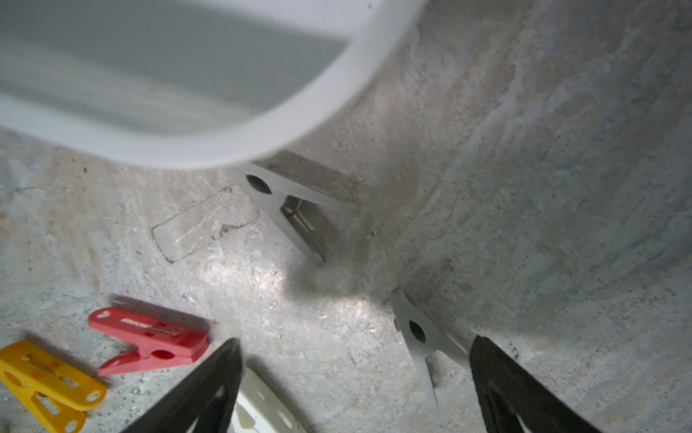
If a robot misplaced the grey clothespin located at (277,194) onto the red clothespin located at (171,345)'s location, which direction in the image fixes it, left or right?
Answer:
right
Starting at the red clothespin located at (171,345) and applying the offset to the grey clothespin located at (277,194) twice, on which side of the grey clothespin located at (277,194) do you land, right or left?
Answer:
right
